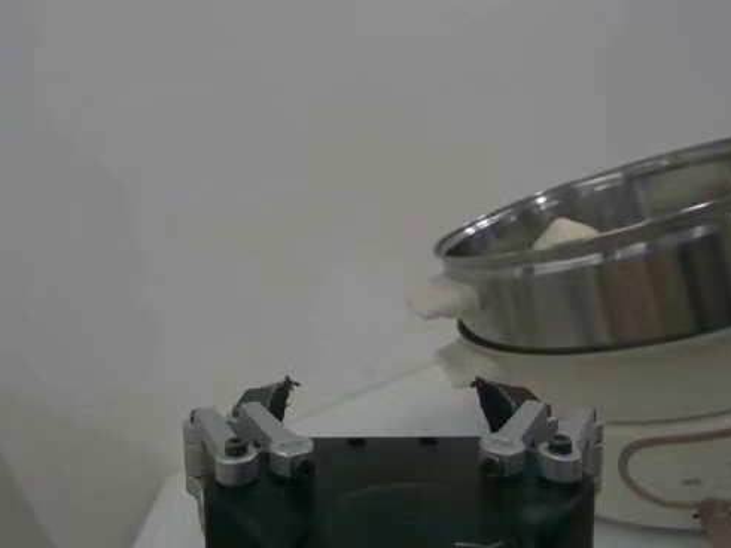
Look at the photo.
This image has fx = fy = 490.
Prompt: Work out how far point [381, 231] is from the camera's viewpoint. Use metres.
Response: 0.716 metres

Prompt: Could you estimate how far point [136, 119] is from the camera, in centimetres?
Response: 61.4 centimetres

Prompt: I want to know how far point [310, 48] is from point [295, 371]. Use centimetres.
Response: 45.0 centimetres

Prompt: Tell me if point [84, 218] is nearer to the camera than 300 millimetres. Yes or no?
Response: No

